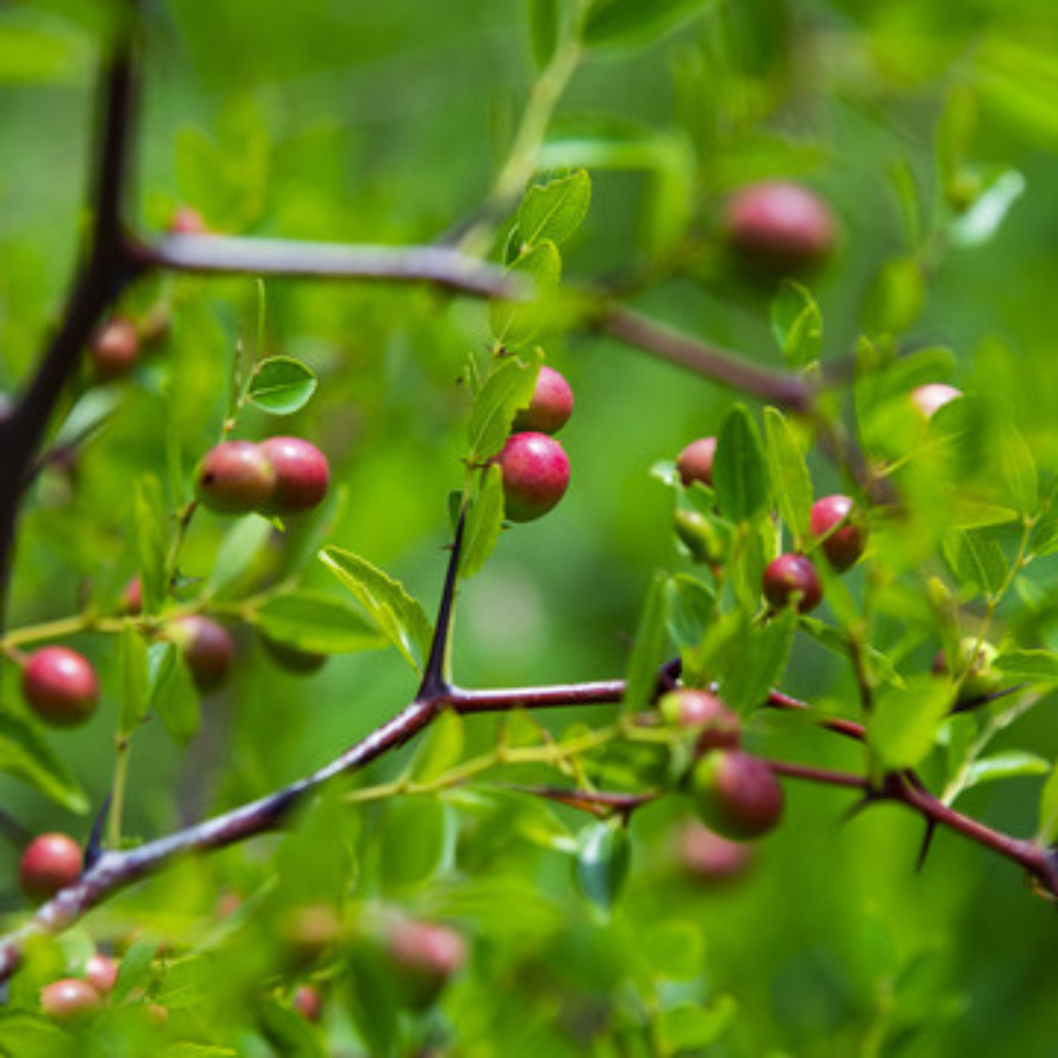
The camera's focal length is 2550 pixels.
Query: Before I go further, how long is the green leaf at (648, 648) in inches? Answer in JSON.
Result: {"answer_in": 0.9}
